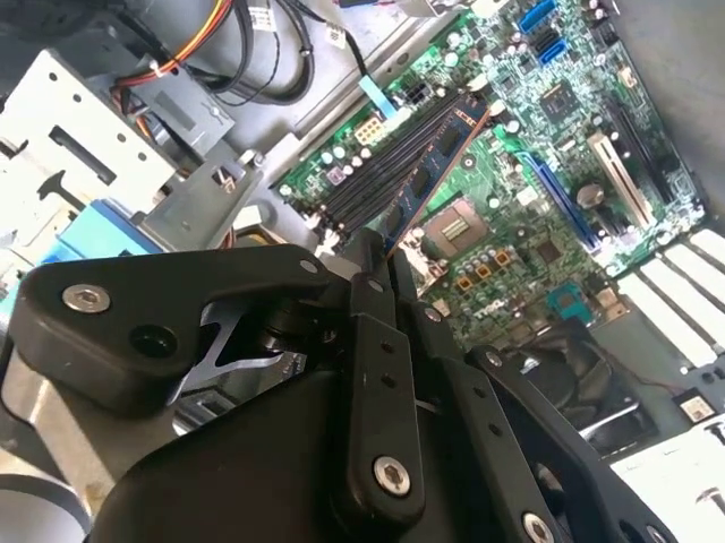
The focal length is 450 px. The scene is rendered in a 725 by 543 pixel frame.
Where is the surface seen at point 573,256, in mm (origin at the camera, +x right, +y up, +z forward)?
(175, 12, 369)

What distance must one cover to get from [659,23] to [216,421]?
0.298 meters

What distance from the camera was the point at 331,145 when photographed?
32.6cm

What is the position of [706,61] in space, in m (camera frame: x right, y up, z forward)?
(0.178, 0.109, 0.230)

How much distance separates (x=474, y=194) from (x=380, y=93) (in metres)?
0.107

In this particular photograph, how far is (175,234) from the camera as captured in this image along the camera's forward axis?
218 millimetres

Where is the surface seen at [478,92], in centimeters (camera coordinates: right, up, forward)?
(7.6, 11.7, 29.0)

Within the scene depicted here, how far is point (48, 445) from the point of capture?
0.066m

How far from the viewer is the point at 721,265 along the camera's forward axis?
321 mm

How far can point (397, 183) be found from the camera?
0.333 metres

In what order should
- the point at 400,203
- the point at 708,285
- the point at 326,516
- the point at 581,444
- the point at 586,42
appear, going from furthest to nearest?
the point at 708,285 → the point at 586,42 → the point at 400,203 → the point at 581,444 → the point at 326,516

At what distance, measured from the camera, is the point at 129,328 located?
68mm

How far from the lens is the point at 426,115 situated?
1.013 feet

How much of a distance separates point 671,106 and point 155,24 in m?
0.347

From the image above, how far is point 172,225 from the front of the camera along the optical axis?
22.0cm

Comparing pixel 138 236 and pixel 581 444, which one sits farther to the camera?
pixel 138 236

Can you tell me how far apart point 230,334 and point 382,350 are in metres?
0.033

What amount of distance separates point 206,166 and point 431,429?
0.250 metres

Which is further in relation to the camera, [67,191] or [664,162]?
[664,162]

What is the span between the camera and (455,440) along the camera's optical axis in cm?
7.9

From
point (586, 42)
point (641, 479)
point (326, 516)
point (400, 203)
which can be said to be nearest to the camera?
point (326, 516)
